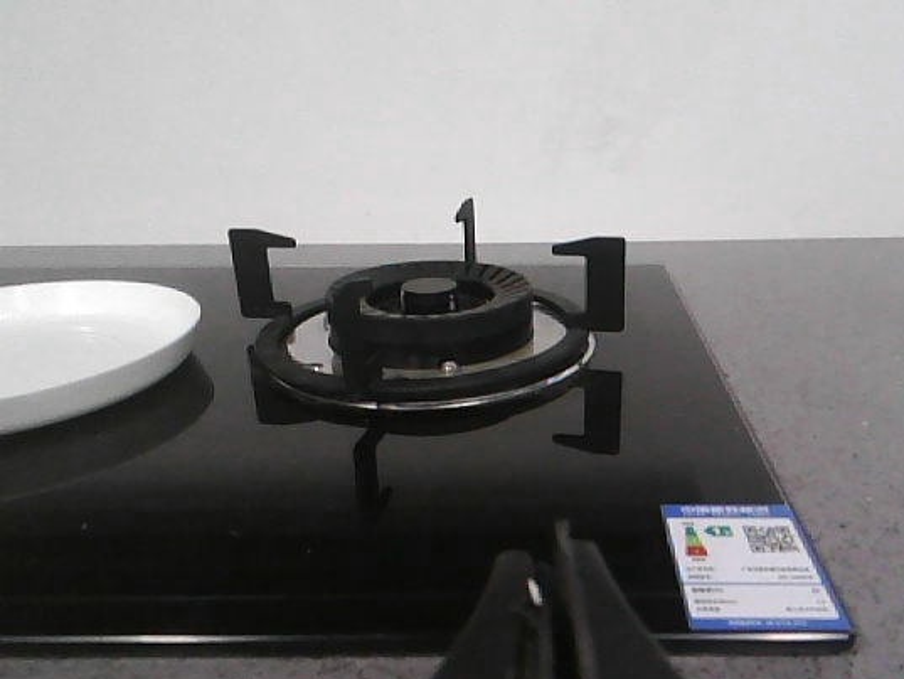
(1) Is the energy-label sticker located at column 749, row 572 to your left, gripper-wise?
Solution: No.
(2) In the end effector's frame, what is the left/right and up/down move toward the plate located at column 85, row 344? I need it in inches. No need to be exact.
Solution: 10 in left; 3 in down.
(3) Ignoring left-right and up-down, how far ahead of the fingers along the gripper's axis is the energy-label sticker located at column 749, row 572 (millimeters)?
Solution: Around 131 mm.
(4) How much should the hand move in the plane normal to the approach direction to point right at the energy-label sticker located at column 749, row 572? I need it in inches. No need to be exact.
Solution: 3 in right; 3 in down.
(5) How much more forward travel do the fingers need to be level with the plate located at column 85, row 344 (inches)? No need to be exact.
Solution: Around 13 in.
